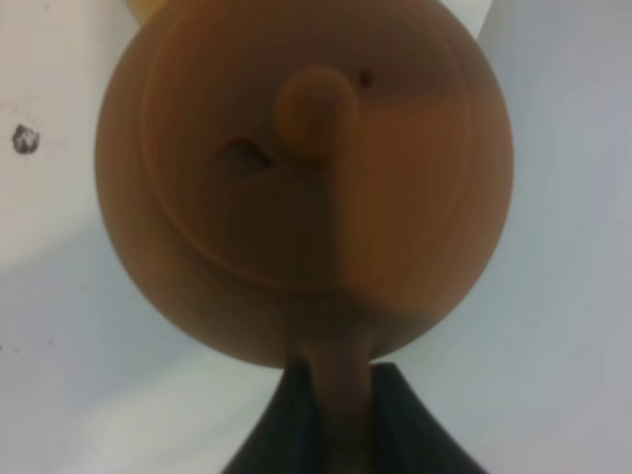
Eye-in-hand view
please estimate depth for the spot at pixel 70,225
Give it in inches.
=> roughly 8.1 inches
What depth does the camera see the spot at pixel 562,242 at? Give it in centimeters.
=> roughly 35.2 centimeters
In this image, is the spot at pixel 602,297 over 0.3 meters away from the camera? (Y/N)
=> Y
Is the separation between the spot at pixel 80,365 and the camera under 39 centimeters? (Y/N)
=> Y
